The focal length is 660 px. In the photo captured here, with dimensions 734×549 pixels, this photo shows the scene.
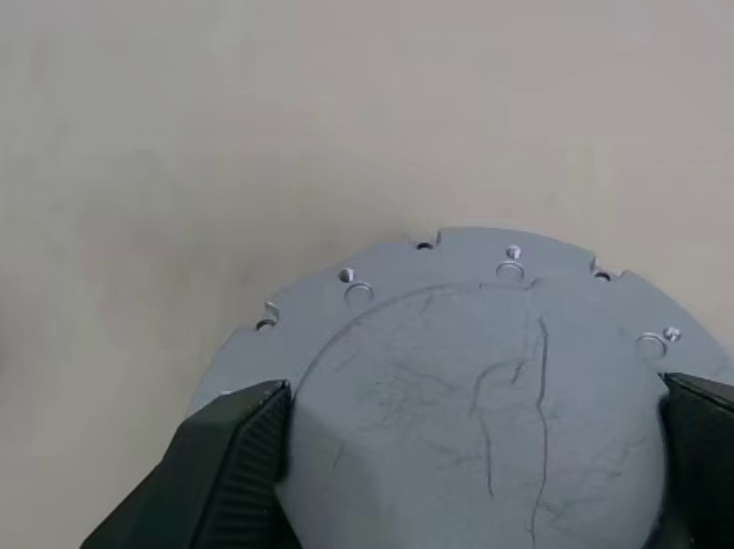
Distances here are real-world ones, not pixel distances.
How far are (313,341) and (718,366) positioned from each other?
0.063 meters

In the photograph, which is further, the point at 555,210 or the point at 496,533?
the point at 555,210

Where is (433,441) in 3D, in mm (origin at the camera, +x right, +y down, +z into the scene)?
(9, 23, 89)

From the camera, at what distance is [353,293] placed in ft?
0.363

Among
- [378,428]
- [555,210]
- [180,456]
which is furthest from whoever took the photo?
[555,210]

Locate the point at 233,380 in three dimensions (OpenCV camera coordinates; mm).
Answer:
(-20, 16, 102)

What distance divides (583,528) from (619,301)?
1.61 inches

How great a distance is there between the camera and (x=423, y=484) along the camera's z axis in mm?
86

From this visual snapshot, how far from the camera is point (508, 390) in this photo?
0.307 ft

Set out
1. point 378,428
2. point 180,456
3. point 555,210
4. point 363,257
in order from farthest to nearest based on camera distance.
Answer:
point 555,210
point 363,257
point 378,428
point 180,456

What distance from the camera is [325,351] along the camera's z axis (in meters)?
0.102

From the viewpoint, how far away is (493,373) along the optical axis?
9.5cm

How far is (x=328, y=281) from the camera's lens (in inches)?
4.43

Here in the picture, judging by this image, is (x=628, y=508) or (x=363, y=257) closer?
(x=628, y=508)

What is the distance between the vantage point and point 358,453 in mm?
89

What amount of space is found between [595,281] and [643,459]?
3.4 cm

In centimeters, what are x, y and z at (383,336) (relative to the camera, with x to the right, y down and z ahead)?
(0.3, 1.0, 10.1)

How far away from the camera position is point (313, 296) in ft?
0.364

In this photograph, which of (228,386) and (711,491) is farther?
(228,386)

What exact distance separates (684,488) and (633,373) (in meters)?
0.018

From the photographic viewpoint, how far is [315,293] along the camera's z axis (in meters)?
0.111

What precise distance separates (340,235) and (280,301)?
0.072 metres
